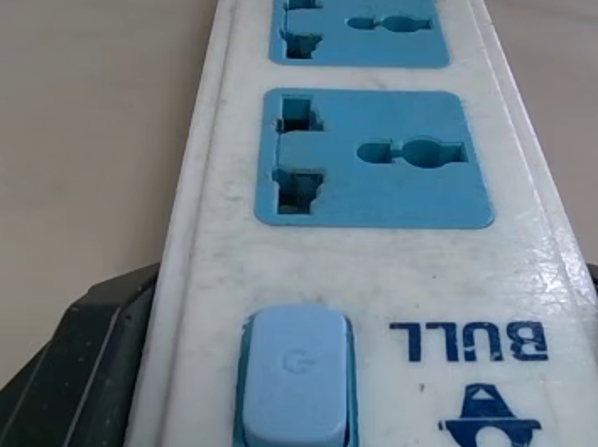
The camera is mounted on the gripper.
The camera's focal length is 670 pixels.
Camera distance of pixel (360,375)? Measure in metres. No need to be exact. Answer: Close to 0.07 metres.
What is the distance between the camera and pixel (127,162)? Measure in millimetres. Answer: I'd estimate 150 millimetres.
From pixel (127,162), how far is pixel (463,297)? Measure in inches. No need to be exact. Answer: I get 4 inches.
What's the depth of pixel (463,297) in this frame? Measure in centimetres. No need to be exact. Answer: Roughly 8 centimetres.
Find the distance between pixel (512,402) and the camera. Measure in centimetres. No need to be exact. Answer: I'd estimate 7 centimetres.
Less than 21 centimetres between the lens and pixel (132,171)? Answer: yes
